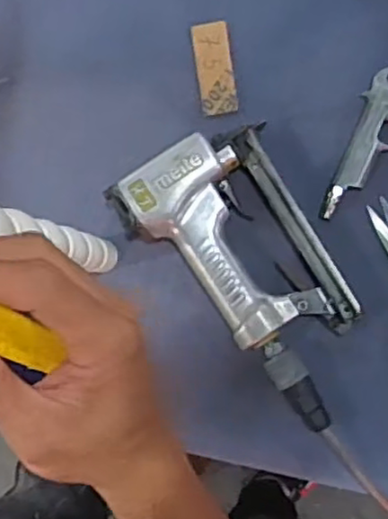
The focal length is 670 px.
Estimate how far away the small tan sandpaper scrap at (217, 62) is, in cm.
56.2
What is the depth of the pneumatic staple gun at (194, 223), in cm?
54.2
